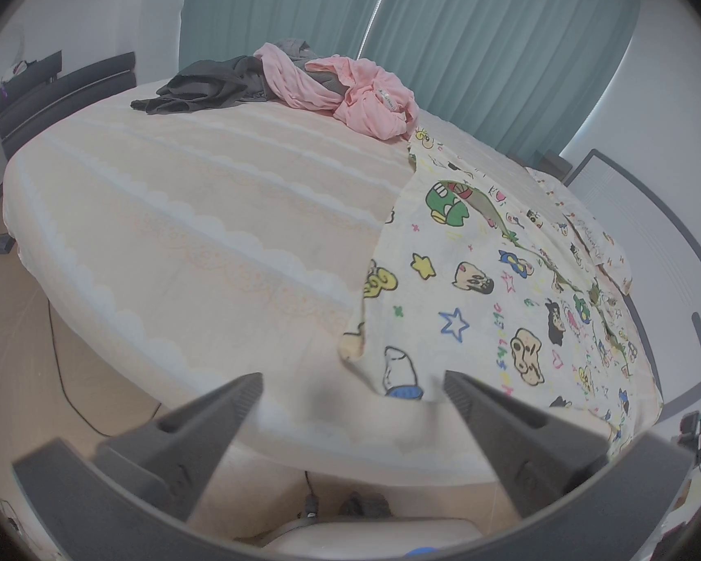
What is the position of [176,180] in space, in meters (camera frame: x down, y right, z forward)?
(-0.081, -0.144, 0.133)

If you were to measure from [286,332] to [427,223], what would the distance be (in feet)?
0.516

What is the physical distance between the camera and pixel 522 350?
0.452 feet

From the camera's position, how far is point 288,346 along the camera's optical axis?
0.099m

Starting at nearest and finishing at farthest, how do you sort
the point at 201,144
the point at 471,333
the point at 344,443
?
the point at 344,443 < the point at 471,333 < the point at 201,144

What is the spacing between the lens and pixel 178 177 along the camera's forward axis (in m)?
0.136

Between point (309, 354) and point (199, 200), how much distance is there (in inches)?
5.33

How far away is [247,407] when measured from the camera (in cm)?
7.6

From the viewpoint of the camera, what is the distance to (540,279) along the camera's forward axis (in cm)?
21.2

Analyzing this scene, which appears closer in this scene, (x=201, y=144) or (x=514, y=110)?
(x=201, y=144)

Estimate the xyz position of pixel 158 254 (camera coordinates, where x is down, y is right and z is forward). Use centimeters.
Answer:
(-1.4, -11.4, 9.8)

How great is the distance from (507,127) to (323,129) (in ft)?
5.406

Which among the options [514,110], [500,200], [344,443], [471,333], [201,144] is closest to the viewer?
[344,443]

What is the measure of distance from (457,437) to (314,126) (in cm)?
39.4

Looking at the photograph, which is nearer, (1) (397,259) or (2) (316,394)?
(2) (316,394)

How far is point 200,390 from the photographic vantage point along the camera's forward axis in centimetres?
7.6

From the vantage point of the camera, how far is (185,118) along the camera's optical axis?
0.201m

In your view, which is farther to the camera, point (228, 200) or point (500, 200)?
point (500, 200)

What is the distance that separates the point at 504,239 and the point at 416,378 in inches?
9.26

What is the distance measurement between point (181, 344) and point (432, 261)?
17.2 centimetres

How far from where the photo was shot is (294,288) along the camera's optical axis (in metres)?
0.116

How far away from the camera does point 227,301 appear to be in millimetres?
100

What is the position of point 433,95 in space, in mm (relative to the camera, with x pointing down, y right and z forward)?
(-1225, 554, 1054)
